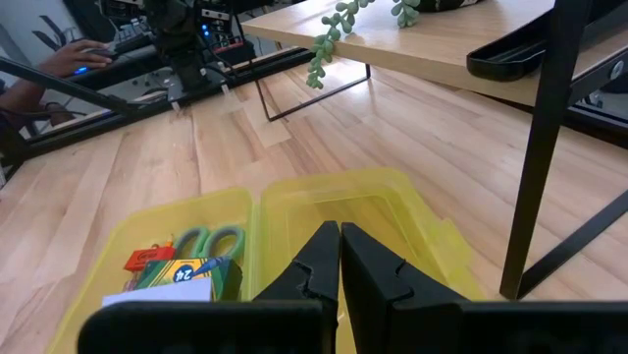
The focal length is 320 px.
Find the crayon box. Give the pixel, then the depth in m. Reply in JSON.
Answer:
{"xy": [186, 273], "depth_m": 0.239}

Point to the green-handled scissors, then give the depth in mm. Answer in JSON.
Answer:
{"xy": [209, 241], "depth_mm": 305}

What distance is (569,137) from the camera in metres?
0.328

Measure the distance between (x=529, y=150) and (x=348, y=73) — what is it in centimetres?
51.2

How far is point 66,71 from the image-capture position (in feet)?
2.868

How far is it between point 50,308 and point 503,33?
1.391ft

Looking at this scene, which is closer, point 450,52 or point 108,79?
point 450,52

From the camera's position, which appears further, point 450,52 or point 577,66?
point 450,52

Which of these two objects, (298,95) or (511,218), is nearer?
(511,218)

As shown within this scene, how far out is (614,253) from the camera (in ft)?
0.724

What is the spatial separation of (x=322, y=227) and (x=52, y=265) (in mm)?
385

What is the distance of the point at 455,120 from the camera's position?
40.3 centimetres

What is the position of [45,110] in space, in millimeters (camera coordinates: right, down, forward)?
(-561, -145, 662)

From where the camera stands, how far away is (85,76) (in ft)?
3.003

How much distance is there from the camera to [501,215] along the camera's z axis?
10.55 inches

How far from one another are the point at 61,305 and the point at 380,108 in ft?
1.451

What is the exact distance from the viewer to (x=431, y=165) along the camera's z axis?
0.342 meters

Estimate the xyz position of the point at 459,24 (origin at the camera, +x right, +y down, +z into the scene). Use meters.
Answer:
(0.100, -0.104, 0.211)

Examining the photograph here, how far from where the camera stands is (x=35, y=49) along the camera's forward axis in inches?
177.99
